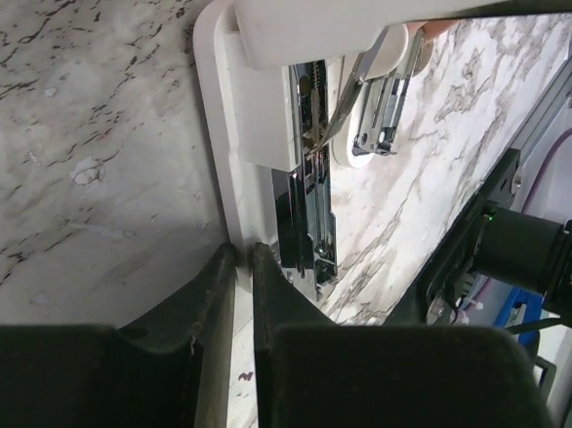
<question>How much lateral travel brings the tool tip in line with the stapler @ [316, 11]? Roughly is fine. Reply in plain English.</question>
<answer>The lateral offset of the stapler @ [316, 11] from the gripper fingertips is 2 centimetres to the right.</answer>
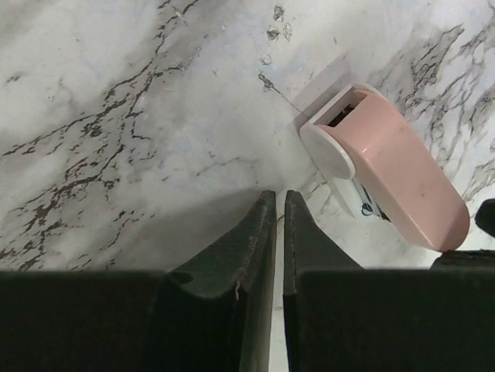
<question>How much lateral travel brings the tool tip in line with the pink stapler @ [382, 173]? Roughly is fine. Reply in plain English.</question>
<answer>The lateral offset of the pink stapler @ [382, 173] from the gripper fingertips is 3 centimetres to the right.</answer>
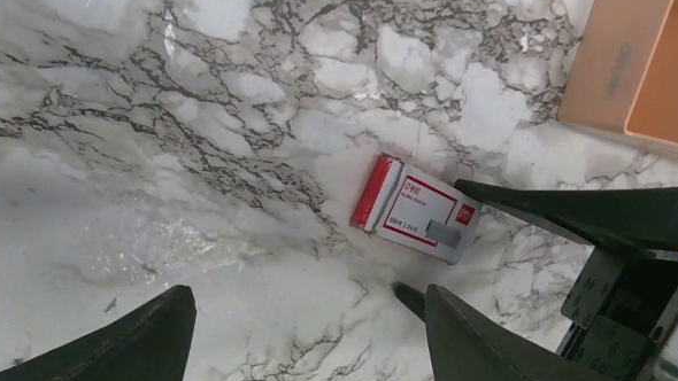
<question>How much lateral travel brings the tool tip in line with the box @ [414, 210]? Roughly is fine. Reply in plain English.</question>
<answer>The lateral offset of the box @ [414, 210] from the gripper fingertips is 5 centimetres to the right.</answer>
